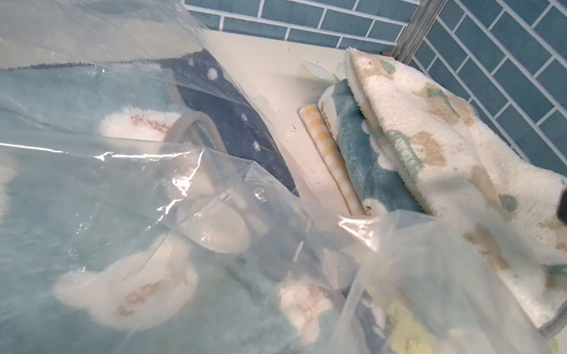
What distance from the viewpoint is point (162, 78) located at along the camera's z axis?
0.906ft

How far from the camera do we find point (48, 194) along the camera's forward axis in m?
0.174

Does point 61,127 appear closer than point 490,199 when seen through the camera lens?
Yes

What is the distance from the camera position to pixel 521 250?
269 millimetres

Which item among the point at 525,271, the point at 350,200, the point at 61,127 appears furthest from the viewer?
the point at 350,200

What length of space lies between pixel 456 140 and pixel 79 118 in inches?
13.10

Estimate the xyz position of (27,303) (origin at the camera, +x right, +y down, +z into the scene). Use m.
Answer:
(-0.118, 0.056, 0.144)

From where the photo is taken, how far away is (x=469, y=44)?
1.968 ft

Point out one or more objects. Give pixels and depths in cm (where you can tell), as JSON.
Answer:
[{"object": "round white valve", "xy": [216, 225]}, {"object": "folded cream blanket", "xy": [446, 150], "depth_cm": 30.9}]

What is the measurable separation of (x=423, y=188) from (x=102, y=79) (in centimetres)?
27.7

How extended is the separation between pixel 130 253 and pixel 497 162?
0.388m

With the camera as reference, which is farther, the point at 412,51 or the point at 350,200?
the point at 412,51

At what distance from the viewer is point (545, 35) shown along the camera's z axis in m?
0.492

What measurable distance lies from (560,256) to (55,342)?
1.411ft

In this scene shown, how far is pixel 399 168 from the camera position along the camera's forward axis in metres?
0.313

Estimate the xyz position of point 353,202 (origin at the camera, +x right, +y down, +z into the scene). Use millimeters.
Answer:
(84, 31, 356)

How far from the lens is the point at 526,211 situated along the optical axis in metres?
0.322

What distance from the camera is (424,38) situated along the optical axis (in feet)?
2.236
